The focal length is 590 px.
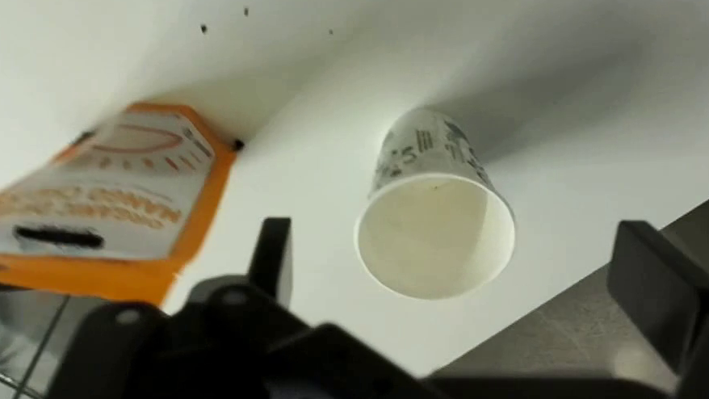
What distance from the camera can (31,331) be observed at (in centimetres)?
164.2

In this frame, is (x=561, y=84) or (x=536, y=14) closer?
(x=536, y=14)

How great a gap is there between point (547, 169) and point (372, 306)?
0.189m

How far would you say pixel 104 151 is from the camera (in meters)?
0.361

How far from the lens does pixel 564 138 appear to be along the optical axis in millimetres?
423

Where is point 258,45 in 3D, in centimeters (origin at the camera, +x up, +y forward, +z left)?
(10.5, 39.7, 6.6)

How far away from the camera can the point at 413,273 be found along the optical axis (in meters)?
0.365

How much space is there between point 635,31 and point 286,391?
0.369 meters

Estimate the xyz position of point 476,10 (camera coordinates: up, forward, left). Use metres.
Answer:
(0.121, 0.377, -0.078)

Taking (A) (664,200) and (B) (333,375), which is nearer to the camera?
(B) (333,375)

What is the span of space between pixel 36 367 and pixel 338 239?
161.6cm

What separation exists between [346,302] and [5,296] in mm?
1420

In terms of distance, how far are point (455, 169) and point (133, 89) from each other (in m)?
0.244

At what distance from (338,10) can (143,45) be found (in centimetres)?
13.8

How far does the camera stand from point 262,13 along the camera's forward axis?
0.385 meters

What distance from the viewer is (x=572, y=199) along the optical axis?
449mm

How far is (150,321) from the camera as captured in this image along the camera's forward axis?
10.6cm

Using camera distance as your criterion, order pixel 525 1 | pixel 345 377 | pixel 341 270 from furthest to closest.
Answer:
pixel 341 270, pixel 525 1, pixel 345 377

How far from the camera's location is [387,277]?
0.350m

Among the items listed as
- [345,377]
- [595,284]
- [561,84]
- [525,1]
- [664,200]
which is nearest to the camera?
[345,377]

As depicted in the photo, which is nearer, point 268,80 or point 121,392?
point 121,392

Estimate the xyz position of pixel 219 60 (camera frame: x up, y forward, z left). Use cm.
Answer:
(9.7, 40.4, 9.4)

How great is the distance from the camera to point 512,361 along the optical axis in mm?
1606
